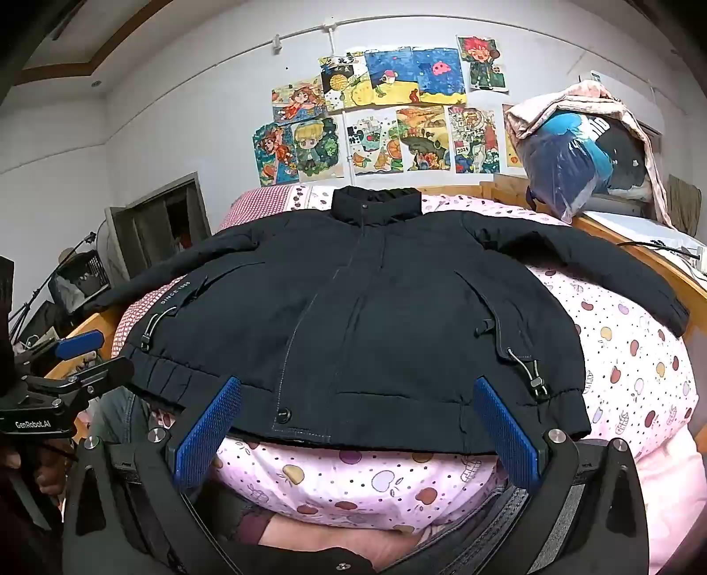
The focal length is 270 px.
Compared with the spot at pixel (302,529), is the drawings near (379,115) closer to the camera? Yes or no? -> No.
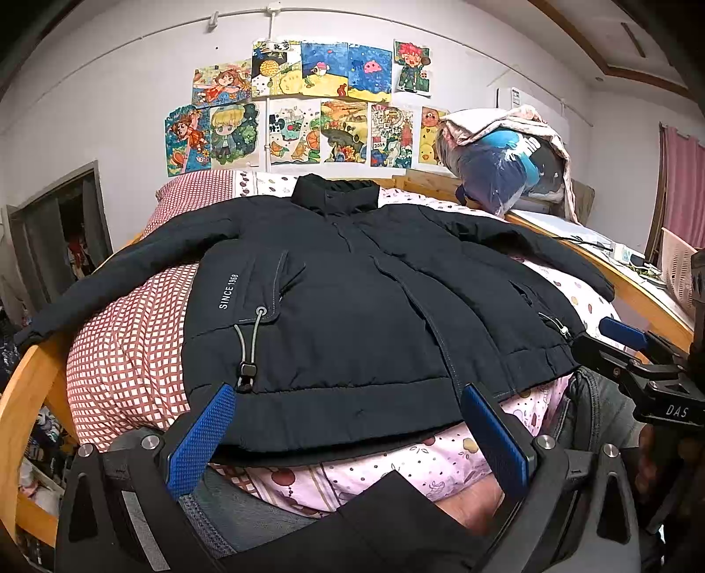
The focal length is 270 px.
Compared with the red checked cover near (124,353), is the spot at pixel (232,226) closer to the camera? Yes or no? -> No.
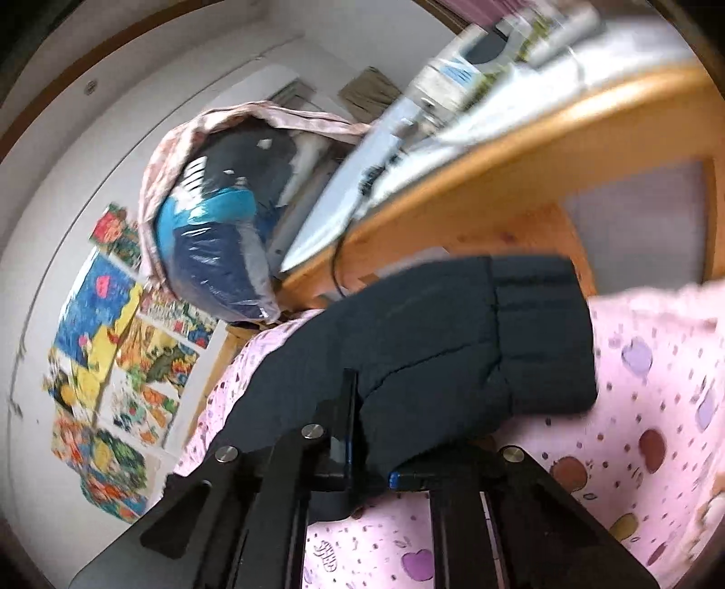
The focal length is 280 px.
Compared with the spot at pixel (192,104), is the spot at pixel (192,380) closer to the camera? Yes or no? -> Yes.
